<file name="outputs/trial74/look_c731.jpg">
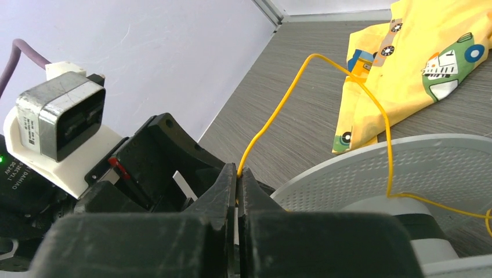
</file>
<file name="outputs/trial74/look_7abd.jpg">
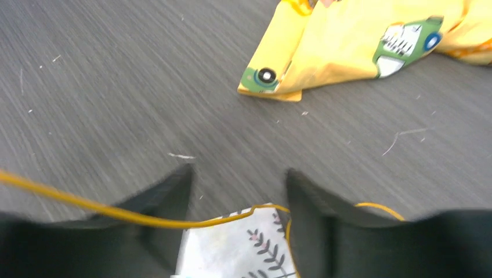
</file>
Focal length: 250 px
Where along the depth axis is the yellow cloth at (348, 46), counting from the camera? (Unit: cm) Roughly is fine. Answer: Around 25 cm.
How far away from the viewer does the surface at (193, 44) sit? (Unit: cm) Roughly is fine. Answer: Around 28 cm.
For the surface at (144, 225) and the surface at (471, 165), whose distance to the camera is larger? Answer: The surface at (471, 165).
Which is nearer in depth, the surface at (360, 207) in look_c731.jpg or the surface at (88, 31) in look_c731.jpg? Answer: The surface at (360, 207) in look_c731.jpg.
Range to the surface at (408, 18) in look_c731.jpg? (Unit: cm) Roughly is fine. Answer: Around 37 cm.
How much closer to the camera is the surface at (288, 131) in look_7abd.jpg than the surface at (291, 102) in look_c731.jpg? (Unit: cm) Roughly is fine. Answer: 28 cm.
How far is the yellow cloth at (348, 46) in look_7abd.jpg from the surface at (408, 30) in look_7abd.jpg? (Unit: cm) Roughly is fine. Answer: Around 6 cm.
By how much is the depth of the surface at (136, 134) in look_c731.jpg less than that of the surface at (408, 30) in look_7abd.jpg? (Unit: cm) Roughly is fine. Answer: 5 cm.
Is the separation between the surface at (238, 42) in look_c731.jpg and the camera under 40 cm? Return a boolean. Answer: False
